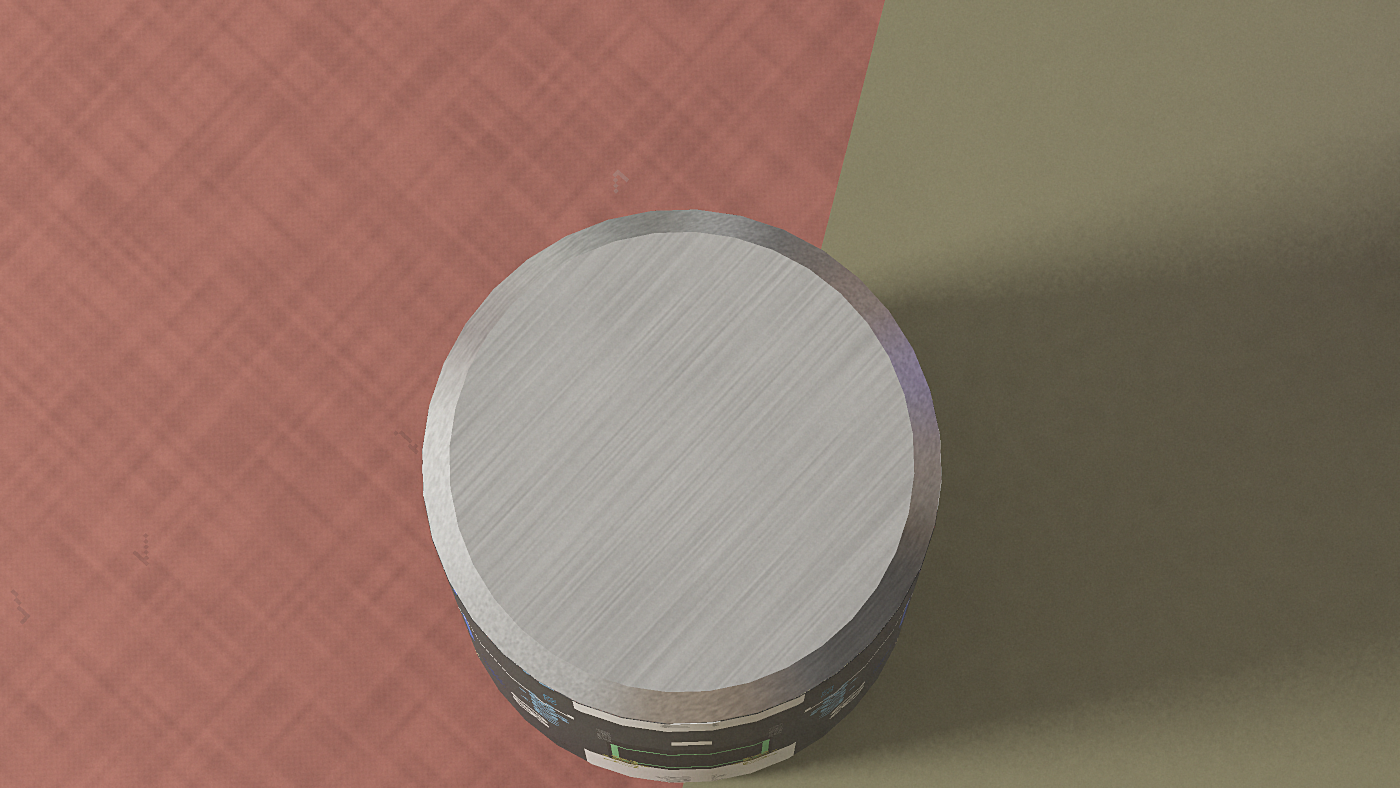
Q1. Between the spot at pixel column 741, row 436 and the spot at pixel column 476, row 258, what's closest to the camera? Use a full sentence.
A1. Between the spot at pixel column 741, row 436 and the spot at pixel column 476, row 258, the lens is nearest to the spot at pixel column 741, row 436.

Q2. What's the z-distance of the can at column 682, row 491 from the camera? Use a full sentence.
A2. The distance from the camera to the can at column 682, row 491 is 758 millimeters.

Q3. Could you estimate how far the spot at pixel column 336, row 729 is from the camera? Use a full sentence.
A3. The spot at pixel column 336, row 729 has a depth from the camera of 864 millimeters.

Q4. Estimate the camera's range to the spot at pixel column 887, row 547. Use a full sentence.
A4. The spot at pixel column 887, row 547 lies at roughly 757 millimeters from the camera.

